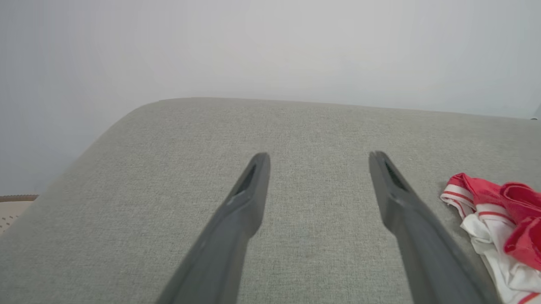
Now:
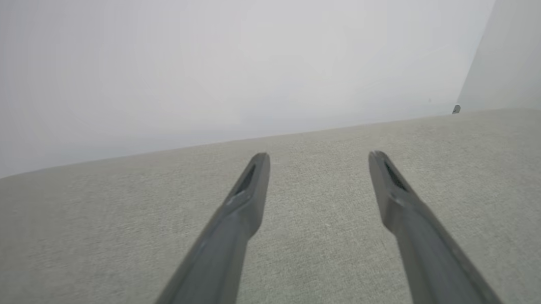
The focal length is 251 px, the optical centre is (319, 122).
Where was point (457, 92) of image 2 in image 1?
[534, 103]
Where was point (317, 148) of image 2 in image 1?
[401, 116]
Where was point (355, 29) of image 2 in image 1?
[444, 30]
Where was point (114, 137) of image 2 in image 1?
[243, 89]
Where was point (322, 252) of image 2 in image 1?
[406, 171]
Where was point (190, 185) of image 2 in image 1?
[314, 120]
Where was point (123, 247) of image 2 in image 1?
[280, 143]
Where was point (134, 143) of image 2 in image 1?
[255, 97]
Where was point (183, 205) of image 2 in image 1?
[312, 130]
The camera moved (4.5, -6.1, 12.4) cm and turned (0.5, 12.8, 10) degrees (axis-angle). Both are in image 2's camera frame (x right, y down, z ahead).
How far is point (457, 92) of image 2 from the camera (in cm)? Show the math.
Same point in image 1: (534, 103)
Lens distortion: too large to triangulate
Depth ≈ 71.6 cm
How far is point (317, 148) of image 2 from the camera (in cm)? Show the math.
Same point in image 1: (401, 116)
Lens distortion: small
With the camera's turn undone = (401, 116) rotated by (-0.5, -12.8, -10) degrees = (341, 110)
Parallax in y = 110 − 148 = -38 px
Pixels from centre = 110 − 122 = -12 px
Depth = (focal length × move down − pixels from centre × move ahead) / parallax = (251 × (-6.1) − (-12) × 12.4) / (-38) = (-1531.1 − (-148.8)) / (-38) = -1382.3 / (-38) = 36.4 cm
